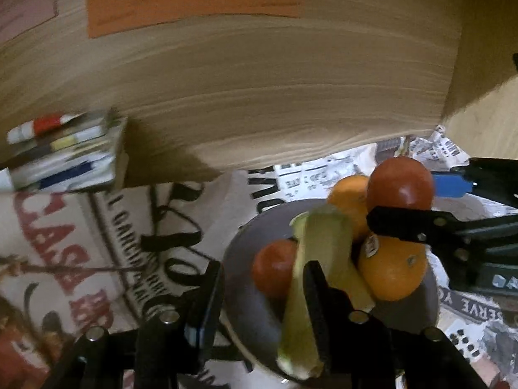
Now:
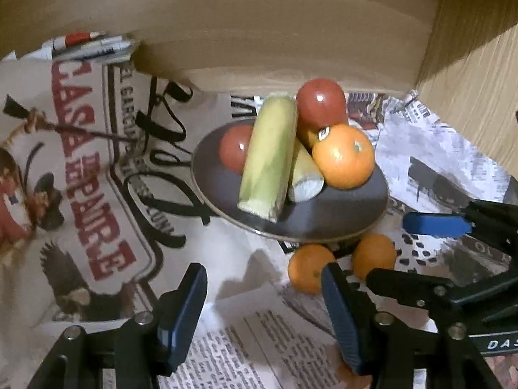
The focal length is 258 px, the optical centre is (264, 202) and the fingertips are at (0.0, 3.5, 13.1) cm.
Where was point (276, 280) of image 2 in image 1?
out of view
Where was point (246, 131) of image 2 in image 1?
[284, 256]
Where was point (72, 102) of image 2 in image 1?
[54, 244]
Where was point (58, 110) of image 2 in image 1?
[41, 253]
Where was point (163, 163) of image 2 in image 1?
[181, 277]
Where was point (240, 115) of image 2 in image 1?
[261, 194]
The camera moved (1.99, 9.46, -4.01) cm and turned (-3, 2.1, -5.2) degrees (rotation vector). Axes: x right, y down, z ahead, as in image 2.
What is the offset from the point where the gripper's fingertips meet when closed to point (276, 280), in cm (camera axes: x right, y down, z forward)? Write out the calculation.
Match in image 1: out of view, so can't triangulate
Estimated depth ≈ 18.1 cm
Right of the camera = (x - centre x) · depth / focal length = (276 - 264) · 18.1 / 258 = 0.8 cm
Down from the camera = (y - centre y) · depth / focal length = (280 - 202) · 18.1 / 258 = 5.5 cm
Offset = (right, down, depth) - fingertips = (0.8, 5.5, 18.1) - (0.0, 3.5, 13.1) = (0.8, 2.0, 5.0) cm
Is that point where the fingertips would close? no
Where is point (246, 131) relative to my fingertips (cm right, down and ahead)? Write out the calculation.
Match in image 1: (284, 256)
Lens distortion: small
Without the rotation = (284, 256) rotated by (3, -2.1, 5.2) degrees = (270, 243)
Parallax in y = 243 - 131 = 112 px
Pixels from centre = 243 - 202 = 41 px
Depth = (focal length · move down - pixels from centre · move ahead) / parallax = (258 · 9.46 - 41 · (-4.01)) / 112 = (2440.68 - (-164.41)) / 112 = 2605.09 / 112 = 23.3 cm
Right of the camera ≈ -1.7 cm
Down from the camera ≈ -6.6 cm
Offset = (right, down, depth) - fingertips = (-1.7, -6.6, 23.3) - (0.0, 3.5, 13.1) = (-1.7, -10.1, 10.2) cm
Is that point where the fingertips would close? no
